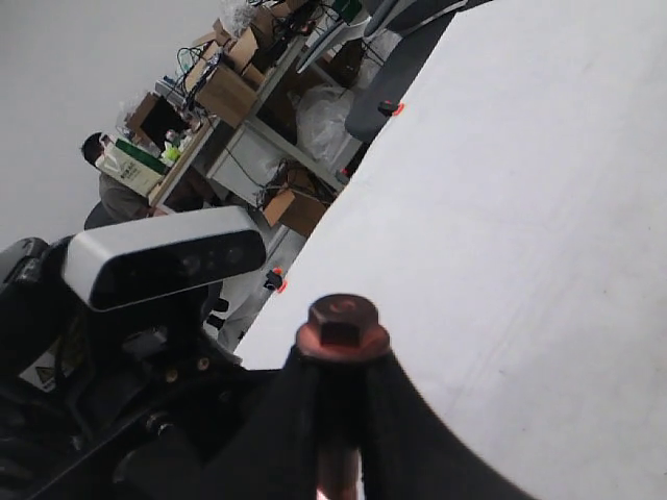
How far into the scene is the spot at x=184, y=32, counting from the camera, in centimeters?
324.9 centimeters.

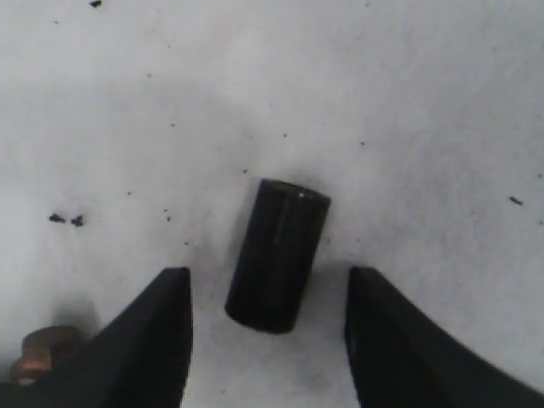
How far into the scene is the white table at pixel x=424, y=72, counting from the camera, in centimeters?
11.8 centimeters.

